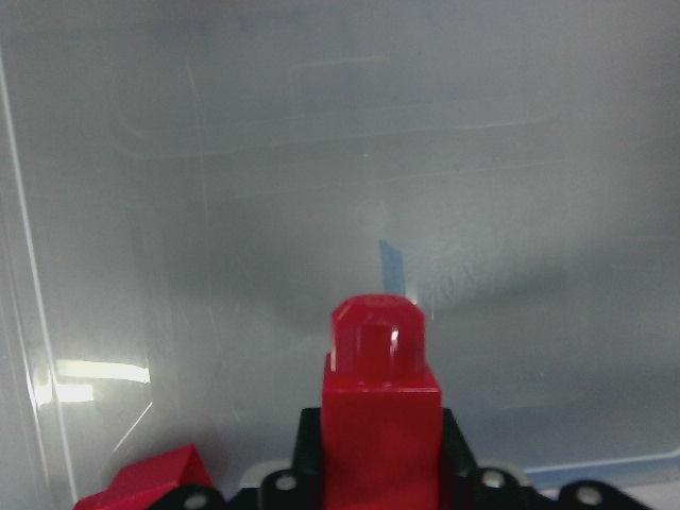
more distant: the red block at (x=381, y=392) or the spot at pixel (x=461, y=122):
The spot at pixel (x=461, y=122)
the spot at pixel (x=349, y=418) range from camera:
0.129 m
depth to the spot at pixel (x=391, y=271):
0.223 m
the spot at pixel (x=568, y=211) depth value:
0.223 m
